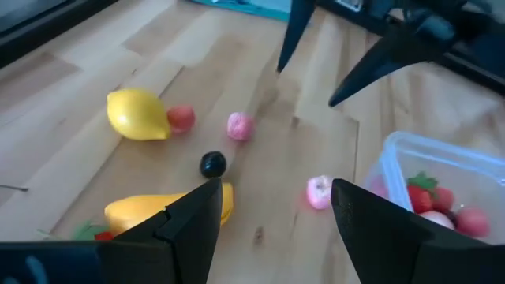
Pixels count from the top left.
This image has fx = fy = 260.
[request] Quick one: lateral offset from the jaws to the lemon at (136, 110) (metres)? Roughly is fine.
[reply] Left 0.11 meters
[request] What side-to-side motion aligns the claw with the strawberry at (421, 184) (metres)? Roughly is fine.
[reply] Right 0.17 meters
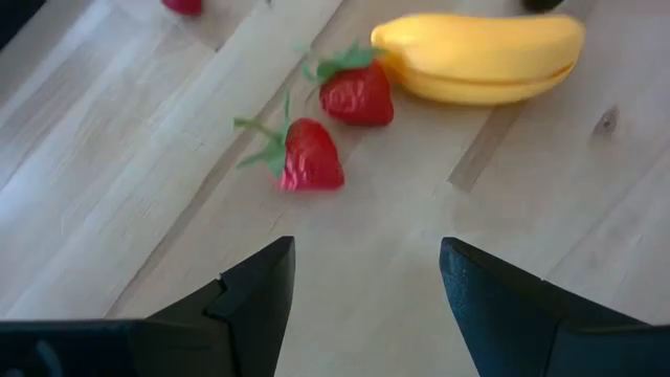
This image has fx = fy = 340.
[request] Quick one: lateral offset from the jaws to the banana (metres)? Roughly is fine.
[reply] Right 0.04 meters
